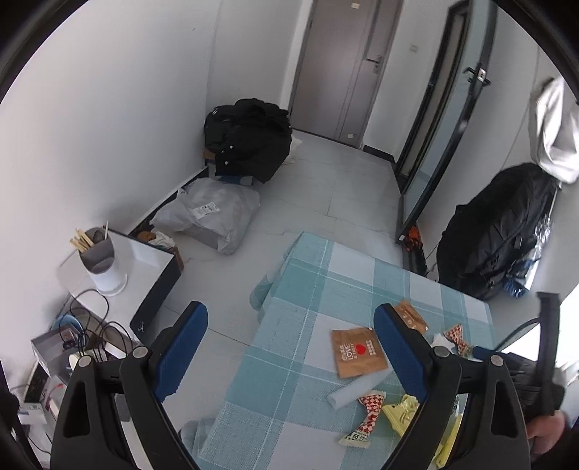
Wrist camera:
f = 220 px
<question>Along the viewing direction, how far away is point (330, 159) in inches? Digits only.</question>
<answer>68.7</answer>
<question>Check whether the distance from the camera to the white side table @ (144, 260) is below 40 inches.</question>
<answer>yep</answer>
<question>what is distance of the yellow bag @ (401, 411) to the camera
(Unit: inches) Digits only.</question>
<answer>6.5</answer>
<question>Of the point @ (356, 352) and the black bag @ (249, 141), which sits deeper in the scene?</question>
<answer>black bag</answer>
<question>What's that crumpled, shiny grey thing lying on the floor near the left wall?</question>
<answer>A plastic bag</answer>
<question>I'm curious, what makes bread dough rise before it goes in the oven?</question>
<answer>Yeast</answer>
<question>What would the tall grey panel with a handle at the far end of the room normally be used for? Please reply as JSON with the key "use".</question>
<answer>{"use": "closing off or giving access to a room"}</answer>
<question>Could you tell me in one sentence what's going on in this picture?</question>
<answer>A robot gripper's dark fingers hang over a pale checked table scattered with small packets and other items, in a white-walled room with bags on the floor and a door at the back.</answer>
